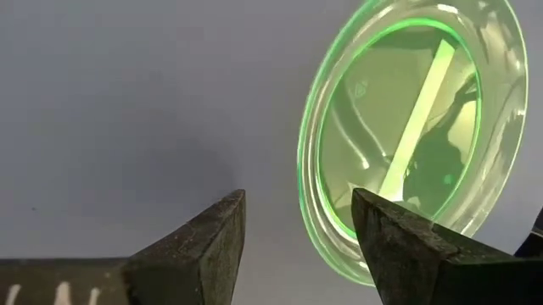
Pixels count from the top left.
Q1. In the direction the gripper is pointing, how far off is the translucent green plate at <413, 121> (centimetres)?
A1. 4.3

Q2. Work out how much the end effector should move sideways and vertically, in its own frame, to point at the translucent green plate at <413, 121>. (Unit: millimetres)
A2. 62 to the right, 23 up

